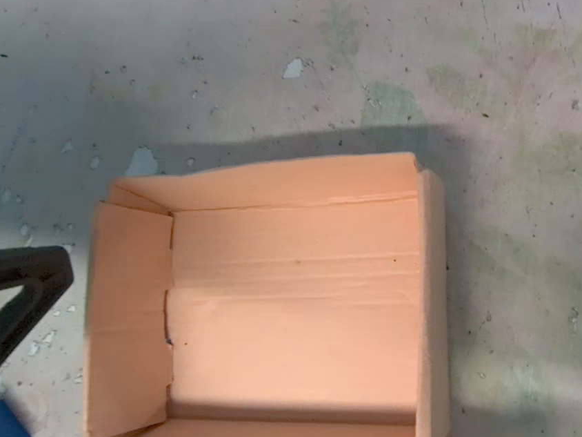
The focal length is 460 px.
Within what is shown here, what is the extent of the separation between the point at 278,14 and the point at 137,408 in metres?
0.201

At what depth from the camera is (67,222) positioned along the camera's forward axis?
324 mm

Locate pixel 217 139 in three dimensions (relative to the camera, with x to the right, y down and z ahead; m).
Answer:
(-0.035, -0.039, 0.283)

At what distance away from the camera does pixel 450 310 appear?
0.202 m

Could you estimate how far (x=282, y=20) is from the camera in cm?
27.7

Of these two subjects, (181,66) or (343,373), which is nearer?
(343,373)

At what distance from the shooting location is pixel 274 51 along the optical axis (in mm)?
275

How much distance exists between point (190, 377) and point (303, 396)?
0.063m

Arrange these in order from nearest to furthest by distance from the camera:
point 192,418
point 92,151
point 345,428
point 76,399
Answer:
1. point 345,428
2. point 192,418
3. point 76,399
4. point 92,151

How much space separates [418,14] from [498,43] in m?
0.045

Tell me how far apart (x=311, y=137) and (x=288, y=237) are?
0.050 m

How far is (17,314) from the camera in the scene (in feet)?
0.619

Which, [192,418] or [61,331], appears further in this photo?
[61,331]

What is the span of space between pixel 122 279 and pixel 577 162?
21.6 cm

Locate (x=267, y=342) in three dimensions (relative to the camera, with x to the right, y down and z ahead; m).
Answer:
(-0.009, 0.058, 0.245)

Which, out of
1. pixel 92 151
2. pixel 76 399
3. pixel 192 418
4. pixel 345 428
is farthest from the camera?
pixel 92 151

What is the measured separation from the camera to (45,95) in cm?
35.2

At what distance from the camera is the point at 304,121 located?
0.258m

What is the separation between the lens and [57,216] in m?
0.329

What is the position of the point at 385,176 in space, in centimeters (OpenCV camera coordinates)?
(4.2, -1.7, 20.5)

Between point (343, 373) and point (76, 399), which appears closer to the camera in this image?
point (343, 373)

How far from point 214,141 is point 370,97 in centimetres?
9.1

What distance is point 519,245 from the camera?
19.0 centimetres
